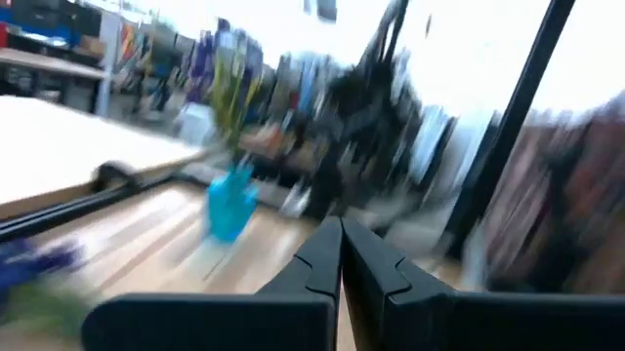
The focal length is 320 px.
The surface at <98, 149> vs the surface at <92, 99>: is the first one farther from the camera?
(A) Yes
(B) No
B
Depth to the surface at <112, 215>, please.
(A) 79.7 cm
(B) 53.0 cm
B
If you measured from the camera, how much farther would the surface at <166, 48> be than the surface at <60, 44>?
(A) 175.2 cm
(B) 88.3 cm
B
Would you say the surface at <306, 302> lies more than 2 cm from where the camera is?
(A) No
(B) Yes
B
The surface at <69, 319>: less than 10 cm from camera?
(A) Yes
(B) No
B
